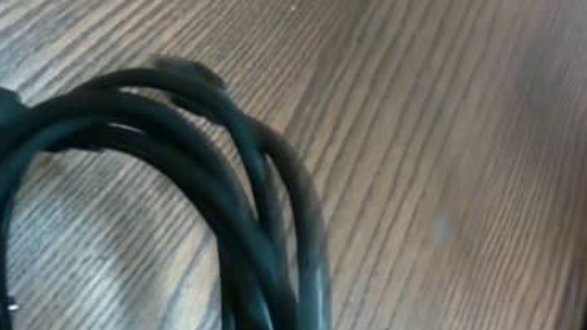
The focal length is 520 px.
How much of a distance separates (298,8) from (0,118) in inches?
5.38

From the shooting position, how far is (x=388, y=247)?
0.739ft

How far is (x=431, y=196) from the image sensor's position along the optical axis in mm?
247

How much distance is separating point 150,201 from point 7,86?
0.190 ft

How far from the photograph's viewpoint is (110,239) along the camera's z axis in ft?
0.522

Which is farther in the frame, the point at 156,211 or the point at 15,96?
the point at 156,211

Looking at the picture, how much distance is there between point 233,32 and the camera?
8.03 inches

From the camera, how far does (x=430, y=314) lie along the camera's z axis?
230mm

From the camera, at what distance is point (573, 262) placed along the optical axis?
297 mm

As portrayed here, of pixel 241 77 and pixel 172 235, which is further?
pixel 241 77

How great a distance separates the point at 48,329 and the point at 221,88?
104mm

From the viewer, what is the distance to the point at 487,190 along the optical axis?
27.0cm

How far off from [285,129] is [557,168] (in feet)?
0.588

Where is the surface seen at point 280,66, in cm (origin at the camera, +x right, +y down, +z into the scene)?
(-0.6, -4.0, 21.4)

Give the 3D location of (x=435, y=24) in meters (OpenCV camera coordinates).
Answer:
(0.070, -0.070, 0.275)

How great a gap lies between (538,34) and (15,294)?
31.2 cm

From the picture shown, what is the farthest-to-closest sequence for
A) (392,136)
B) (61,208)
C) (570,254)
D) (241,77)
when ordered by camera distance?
(570,254)
(392,136)
(241,77)
(61,208)

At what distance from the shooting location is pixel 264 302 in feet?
0.275

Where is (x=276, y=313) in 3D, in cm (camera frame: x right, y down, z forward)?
(-0.3, 2.4, 8.3)

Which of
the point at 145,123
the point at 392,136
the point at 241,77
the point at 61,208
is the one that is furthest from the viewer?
the point at 392,136

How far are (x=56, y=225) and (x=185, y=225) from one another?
0.043 meters

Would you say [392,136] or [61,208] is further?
[392,136]

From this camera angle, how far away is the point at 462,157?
0.867 ft
